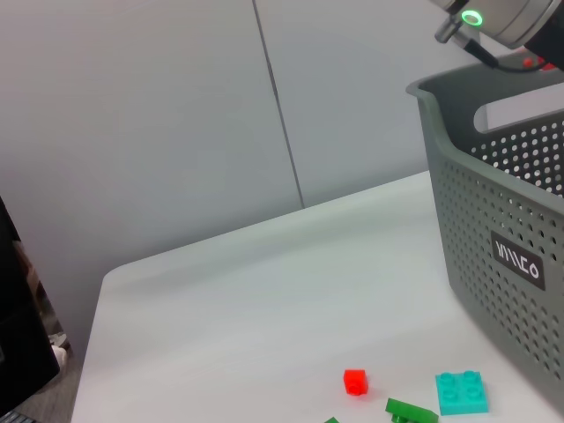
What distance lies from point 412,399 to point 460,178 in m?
0.165

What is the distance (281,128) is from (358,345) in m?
0.399

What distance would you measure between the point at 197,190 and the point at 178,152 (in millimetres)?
63

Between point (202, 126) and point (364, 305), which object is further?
point (202, 126)

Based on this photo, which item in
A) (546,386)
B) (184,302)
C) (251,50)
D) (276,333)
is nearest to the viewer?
(546,386)

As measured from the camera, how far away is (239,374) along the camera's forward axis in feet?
1.539

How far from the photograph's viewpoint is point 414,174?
84.0 cm

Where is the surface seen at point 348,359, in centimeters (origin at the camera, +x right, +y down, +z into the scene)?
(5.2, 12.2, 45.1)

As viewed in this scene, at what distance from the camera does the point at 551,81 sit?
0.488m

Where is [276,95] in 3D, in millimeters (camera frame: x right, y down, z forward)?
(-16, -168, 759)

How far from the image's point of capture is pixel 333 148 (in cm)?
80.2

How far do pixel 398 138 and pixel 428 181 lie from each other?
85mm

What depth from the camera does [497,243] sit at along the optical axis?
35.8 centimetres

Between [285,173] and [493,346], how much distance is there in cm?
44.4

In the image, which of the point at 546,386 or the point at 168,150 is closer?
the point at 546,386

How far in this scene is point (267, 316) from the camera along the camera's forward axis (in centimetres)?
54.2

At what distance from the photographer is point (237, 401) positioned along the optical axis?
436 mm

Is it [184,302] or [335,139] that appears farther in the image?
[335,139]

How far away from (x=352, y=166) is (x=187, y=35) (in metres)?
0.303

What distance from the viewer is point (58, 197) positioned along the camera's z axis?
0.745 metres

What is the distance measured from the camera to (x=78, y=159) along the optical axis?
0.734 m

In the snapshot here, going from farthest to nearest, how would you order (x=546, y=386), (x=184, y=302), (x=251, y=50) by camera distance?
1. (x=251, y=50)
2. (x=184, y=302)
3. (x=546, y=386)

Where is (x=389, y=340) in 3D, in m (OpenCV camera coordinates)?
(0.087, 0.109, 0.460)
